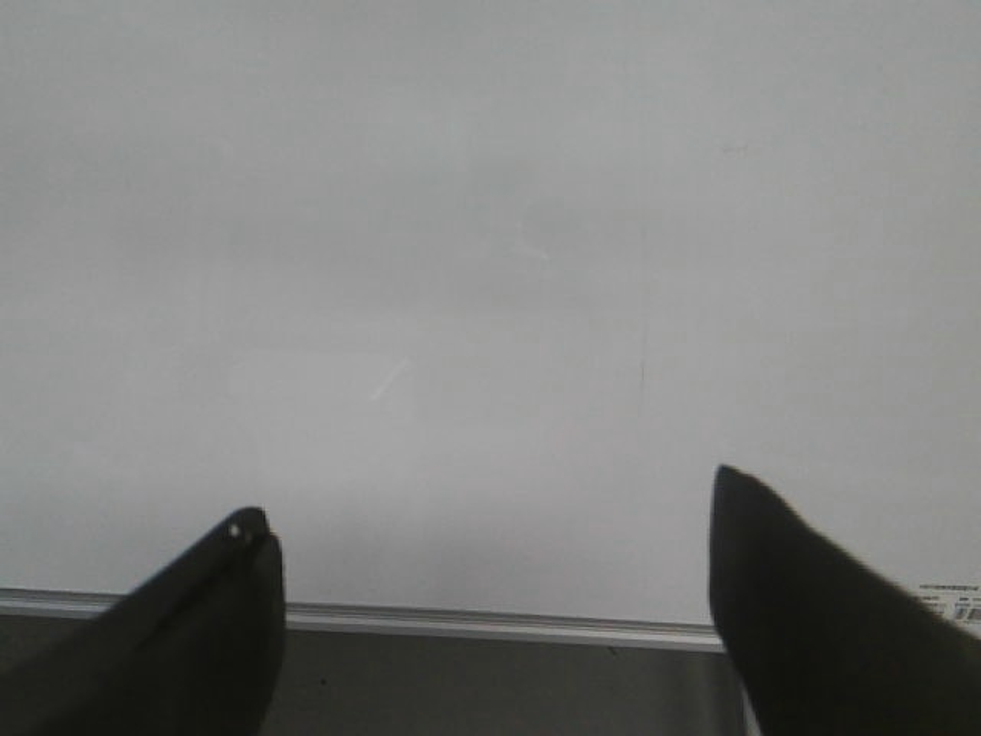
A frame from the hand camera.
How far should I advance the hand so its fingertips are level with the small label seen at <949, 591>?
0.215 meters
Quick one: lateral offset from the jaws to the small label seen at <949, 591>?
right by 0.225 meters
